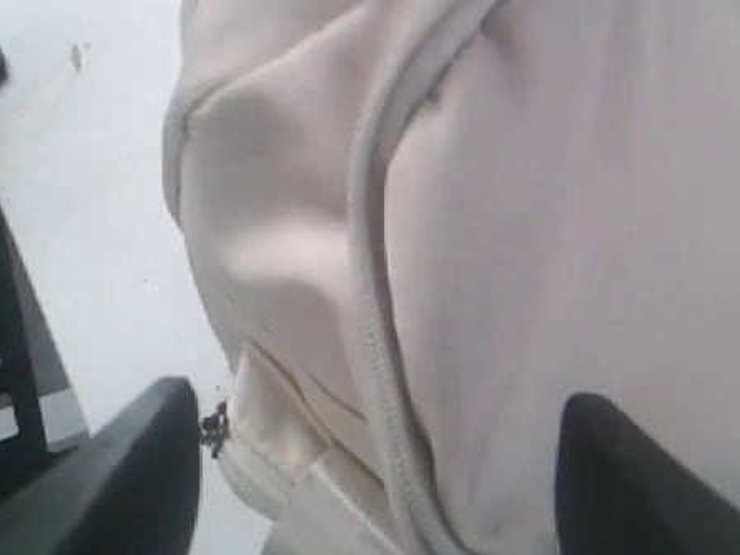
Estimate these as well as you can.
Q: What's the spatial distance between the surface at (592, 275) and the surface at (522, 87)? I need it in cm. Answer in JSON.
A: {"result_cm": 5.6}
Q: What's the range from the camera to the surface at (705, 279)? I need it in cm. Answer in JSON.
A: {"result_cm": 24.8}
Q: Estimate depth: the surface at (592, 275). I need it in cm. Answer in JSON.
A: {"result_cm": 22.8}
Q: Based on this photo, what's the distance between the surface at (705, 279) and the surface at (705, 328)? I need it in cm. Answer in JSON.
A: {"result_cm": 1.5}
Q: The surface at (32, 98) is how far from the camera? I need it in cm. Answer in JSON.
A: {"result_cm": 45.3}
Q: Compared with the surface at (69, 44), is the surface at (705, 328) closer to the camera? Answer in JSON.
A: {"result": true}
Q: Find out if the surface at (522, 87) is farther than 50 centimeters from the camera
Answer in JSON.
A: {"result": false}
